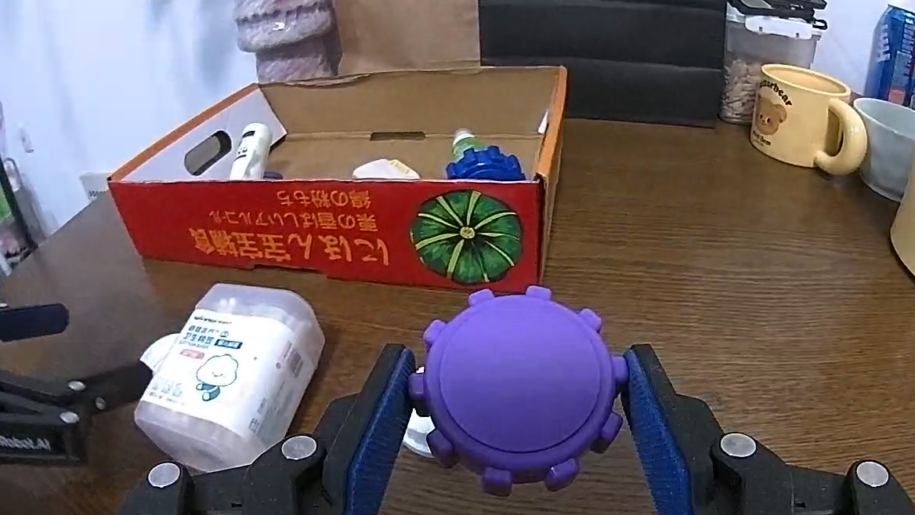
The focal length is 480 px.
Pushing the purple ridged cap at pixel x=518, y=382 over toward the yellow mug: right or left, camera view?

right

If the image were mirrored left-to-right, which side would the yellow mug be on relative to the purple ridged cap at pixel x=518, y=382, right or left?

left

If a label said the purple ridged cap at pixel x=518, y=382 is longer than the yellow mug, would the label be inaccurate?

yes

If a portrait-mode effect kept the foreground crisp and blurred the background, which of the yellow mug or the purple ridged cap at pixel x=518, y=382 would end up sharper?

the purple ridged cap

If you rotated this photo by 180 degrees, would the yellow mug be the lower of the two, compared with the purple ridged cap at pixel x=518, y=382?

yes

